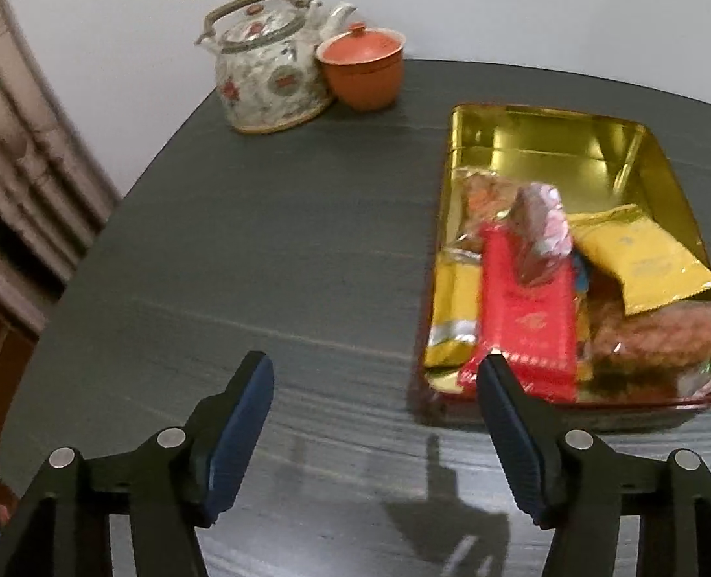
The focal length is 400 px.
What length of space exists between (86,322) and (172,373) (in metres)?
0.116

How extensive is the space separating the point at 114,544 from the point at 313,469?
5.94 inches

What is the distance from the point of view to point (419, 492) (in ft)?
0.621

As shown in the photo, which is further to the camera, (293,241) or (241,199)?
(241,199)

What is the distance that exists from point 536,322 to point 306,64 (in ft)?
1.040

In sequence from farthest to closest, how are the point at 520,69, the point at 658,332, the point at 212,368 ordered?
1. the point at 520,69
2. the point at 212,368
3. the point at 658,332

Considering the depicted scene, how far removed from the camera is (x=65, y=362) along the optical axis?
0.881 ft

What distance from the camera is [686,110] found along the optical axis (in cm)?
32.3

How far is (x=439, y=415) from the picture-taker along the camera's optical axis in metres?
0.211

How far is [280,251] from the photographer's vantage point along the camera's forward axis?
0.969 feet

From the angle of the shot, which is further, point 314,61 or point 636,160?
point 314,61

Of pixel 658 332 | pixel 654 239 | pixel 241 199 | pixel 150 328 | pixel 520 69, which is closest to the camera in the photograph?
pixel 658 332

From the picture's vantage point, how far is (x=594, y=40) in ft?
1.109

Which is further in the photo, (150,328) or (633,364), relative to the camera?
(150,328)

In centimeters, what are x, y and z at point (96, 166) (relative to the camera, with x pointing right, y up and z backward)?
(-63.9, 28.2, -79.8)

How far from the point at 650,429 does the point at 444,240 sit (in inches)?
6.98

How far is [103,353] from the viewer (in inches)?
10.57

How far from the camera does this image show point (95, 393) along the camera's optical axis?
0.818ft

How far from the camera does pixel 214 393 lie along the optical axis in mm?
239

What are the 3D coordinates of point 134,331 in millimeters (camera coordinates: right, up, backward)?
(-171, -37, -275)

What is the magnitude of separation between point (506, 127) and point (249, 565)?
35.9cm

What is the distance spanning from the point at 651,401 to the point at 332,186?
0.914 ft

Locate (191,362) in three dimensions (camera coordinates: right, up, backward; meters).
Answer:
(-0.112, -0.052, -0.254)
